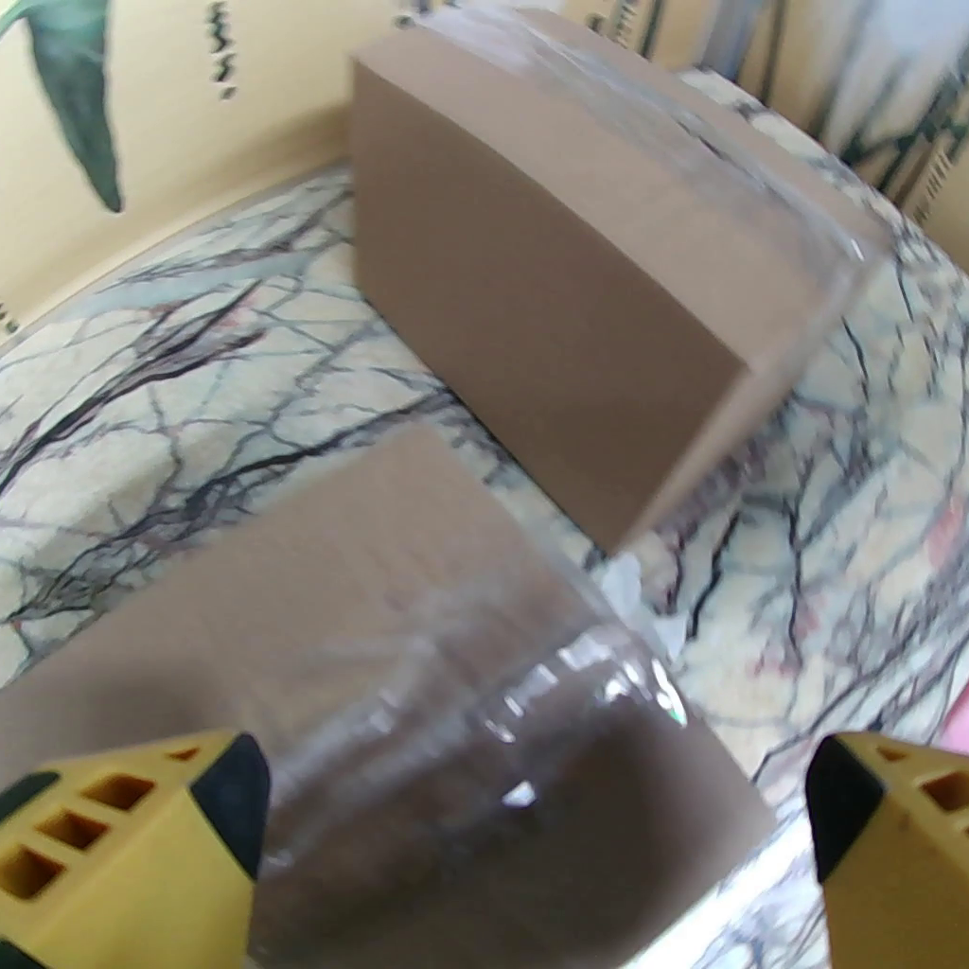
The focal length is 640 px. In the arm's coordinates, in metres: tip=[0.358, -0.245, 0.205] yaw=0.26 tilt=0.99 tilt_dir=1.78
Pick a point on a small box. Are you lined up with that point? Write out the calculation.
Small box: at (576, 284)
Spot straight below the gripper: (474, 778)
Offset right in the image ≈ 0.027 m
Offset up in the image ≈ 0.153 m
Image right, in the arm's axes = (cos(yaw), sin(yaw)) = (cos(0.26), sin(0.26)) = (0.966, 0.257)
Image up, in the arm's axes = (-sin(yaw), cos(yaw)) = (-0.257, 0.966)
Move = offset right · image right + offset up · image up = 0.027 · (0.966, 0.257) + 0.153 · (-0.257, 0.966) = (-0.013, 0.155) m
Goal = tip + move = (0.358, -0.245) + (-0.013, 0.155) = (0.345, -0.090) m
Distance to move = √((-0.013)² + 0.155²) = 0.156 m
Lined up (within 0.02 m)? 0.156 ≥ 0.02, so no
